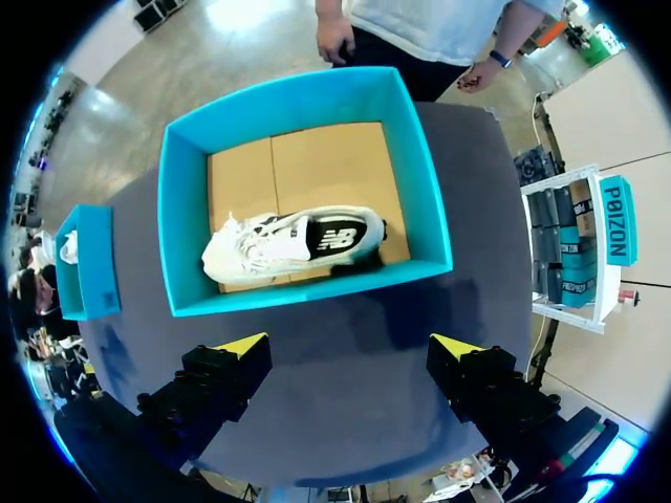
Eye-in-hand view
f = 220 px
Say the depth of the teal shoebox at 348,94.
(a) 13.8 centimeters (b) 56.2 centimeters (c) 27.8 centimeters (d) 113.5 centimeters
c
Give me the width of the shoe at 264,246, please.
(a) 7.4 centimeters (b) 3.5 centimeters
a
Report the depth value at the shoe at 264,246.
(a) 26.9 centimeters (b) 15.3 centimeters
a
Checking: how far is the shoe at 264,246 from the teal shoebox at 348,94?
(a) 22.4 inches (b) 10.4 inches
b
